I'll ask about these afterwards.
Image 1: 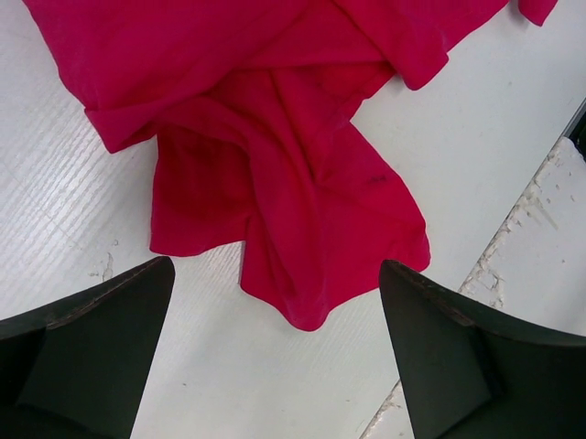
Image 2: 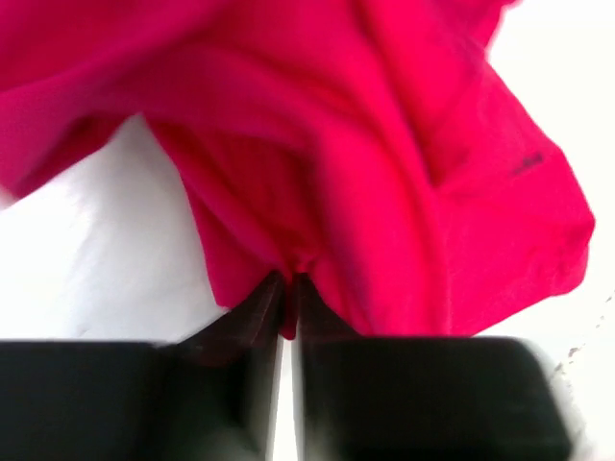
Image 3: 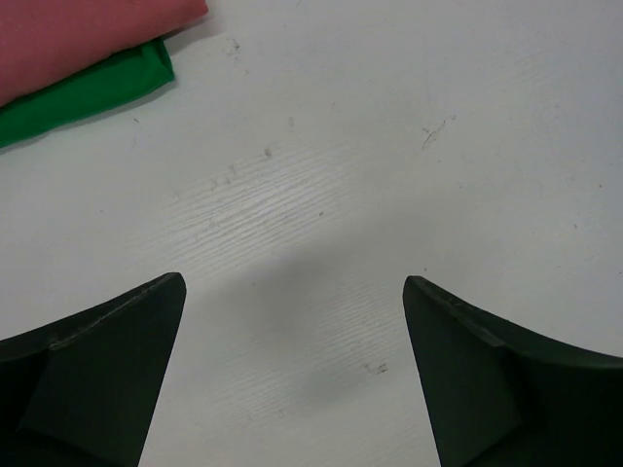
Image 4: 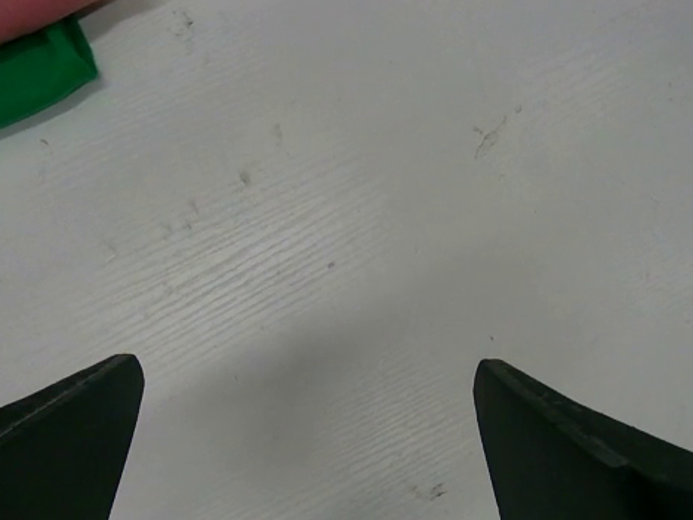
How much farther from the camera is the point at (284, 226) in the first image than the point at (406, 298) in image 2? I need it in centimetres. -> 9.9
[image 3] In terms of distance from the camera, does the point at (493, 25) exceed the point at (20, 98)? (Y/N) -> Y.
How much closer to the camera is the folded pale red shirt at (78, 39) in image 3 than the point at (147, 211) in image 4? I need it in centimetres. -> 5.4
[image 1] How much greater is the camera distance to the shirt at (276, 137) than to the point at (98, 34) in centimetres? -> 4.9
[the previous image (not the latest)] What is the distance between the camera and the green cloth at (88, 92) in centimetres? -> 26.5
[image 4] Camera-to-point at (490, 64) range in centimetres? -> 31.9
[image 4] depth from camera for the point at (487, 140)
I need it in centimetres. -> 31.5
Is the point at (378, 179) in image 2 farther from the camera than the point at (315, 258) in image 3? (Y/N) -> N.
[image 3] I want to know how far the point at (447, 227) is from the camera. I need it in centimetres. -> 30.0
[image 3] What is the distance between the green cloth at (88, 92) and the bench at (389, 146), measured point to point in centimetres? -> 22.3
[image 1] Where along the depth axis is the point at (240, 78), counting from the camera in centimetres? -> 21.3
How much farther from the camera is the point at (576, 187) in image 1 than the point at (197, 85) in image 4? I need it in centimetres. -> 8.7
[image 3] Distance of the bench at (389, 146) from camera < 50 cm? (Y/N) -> Y.
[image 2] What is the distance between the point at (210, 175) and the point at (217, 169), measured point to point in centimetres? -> 0.3
